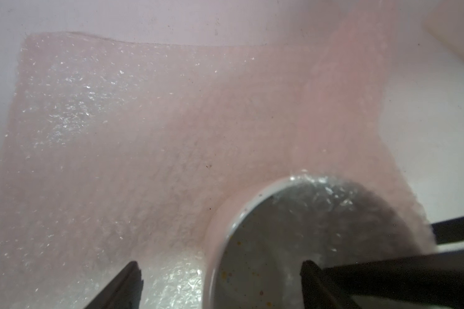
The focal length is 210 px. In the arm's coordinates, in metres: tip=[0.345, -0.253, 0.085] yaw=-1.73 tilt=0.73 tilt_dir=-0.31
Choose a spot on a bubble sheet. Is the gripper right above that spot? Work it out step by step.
Bubble sheet: pixel (144, 128)
Going straight down, the gripper lands at: (207, 249)
Gap right in the picture: about -0.053 m
Gap up in the picture: about 0.089 m
Picture right, in the arm's axes = (cos(yaw), sin(yaw)) = (cos(-1.73), sin(-1.73)) = (-0.159, -0.987)
Picture up, in the arm's axes = (-sin(yaw), cos(yaw)) = (0.987, -0.159)
Move = gap right * picture right + gap up * picture up = -0.053 * (-0.159, -0.987) + 0.089 * (0.987, -0.159) = (0.096, 0.038) m
New position = tip + move = (0.345, -0.253) + (0.096, 0.038) = (0.441, -0.215) m
Distance to move = sqrt(0.096^2 + 0.038^2) = 0.103 m
Lined up (within 0.02 m)? 0.103 >= 0.02, so no
